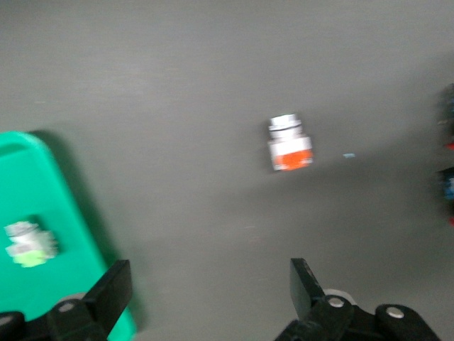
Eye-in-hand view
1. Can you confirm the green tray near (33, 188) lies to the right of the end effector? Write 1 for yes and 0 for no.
0
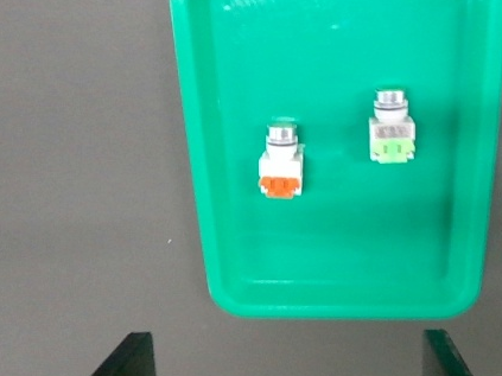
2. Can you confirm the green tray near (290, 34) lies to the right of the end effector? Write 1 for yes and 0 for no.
0
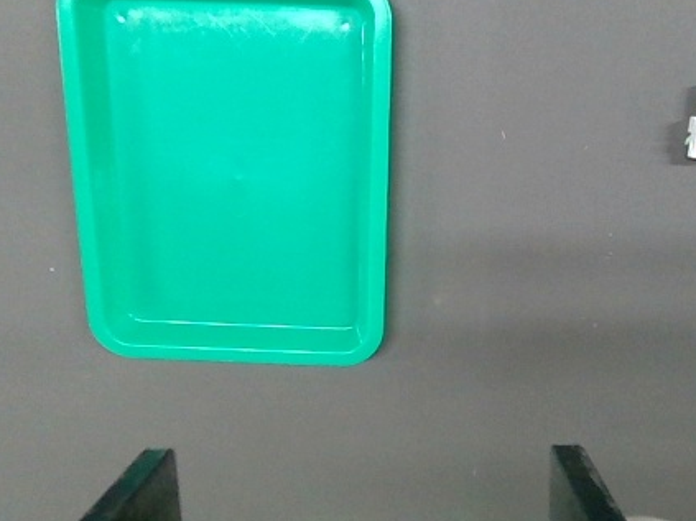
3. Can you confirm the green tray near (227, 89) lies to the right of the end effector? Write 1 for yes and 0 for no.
0
